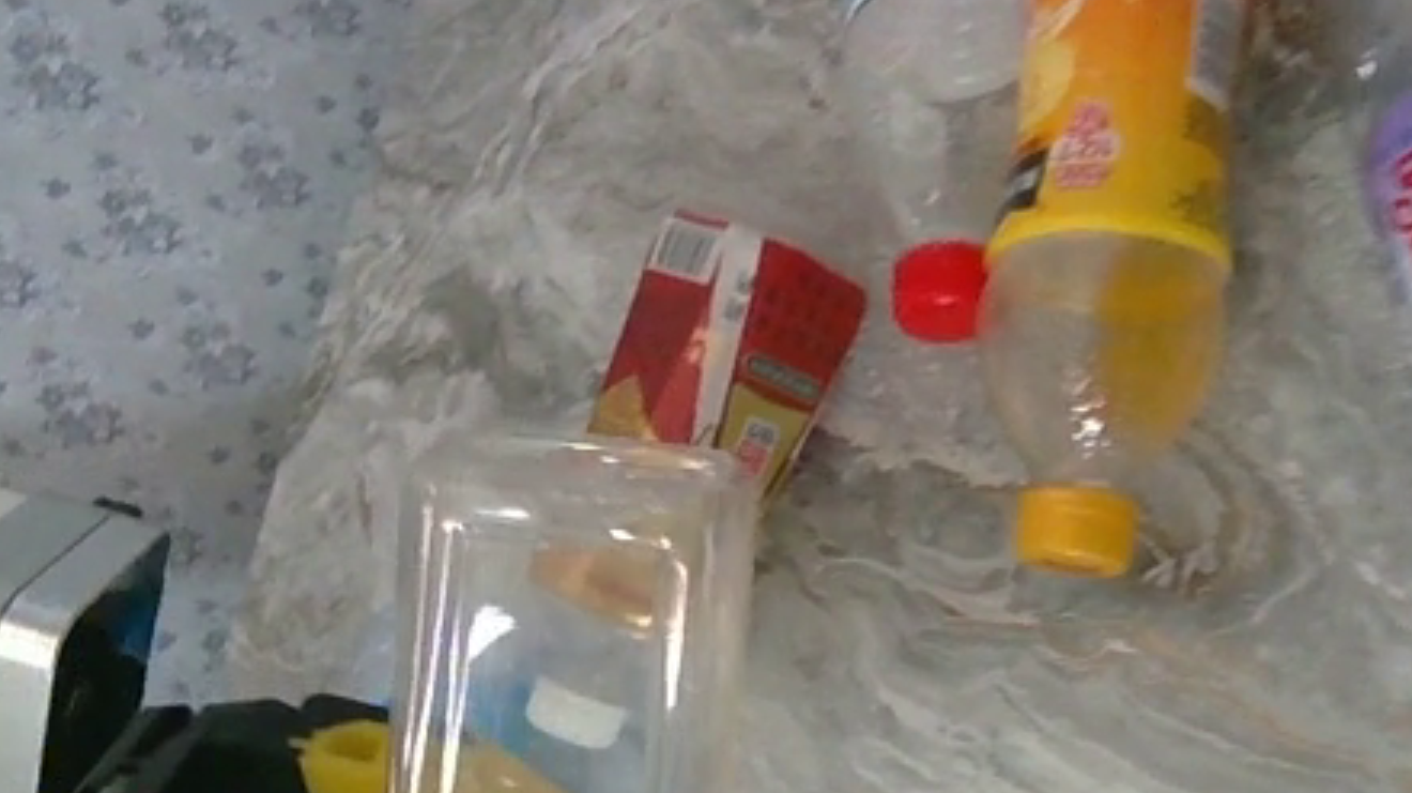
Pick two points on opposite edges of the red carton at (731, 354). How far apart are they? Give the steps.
True size ~ 7.3 cm
Edge pixels: (627, 315), (831, 391)
Size in pixels = sqrt((831 - 627)**2 + (391 - 315)**2) = 218 px
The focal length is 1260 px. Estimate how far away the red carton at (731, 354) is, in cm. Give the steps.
Distance from the camera = focal length * true size / size in pixels = 1260 * 7.3 / 218 = 42.2 cm
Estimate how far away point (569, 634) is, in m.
0.20
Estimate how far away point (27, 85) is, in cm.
67.1
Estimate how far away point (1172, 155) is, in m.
0.31
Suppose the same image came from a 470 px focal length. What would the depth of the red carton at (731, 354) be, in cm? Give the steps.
Distance from the camera = focal length * true size / size in pixels = 470 * 7.3 / 218 = 15.7 cm
